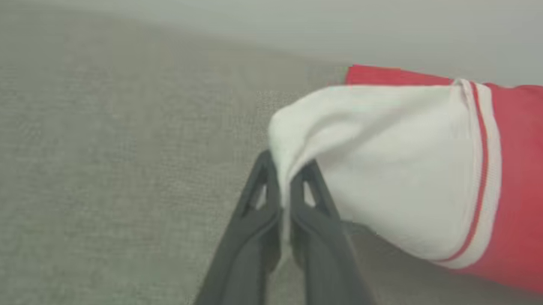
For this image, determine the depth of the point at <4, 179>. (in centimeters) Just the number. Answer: 20.6
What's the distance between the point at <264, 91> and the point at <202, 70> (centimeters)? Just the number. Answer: 5.7
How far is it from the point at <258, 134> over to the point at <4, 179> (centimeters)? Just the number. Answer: 15.1
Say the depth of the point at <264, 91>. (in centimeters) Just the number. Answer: 31.6
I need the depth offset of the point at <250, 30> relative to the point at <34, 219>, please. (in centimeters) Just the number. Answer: 34.2
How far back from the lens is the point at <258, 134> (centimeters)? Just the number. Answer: 27.0
